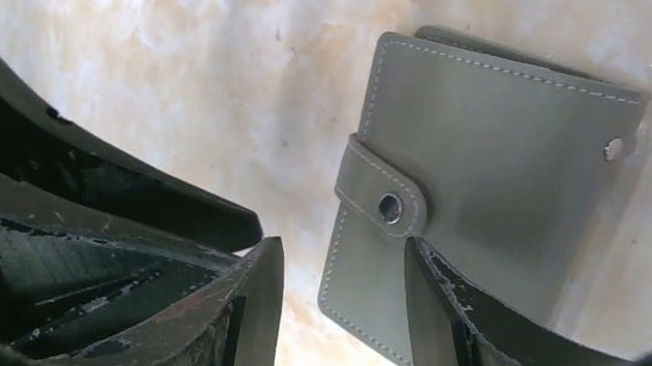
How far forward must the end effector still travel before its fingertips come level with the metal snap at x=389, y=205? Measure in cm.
2.1
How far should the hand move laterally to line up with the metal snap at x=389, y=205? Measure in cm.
1.5 right
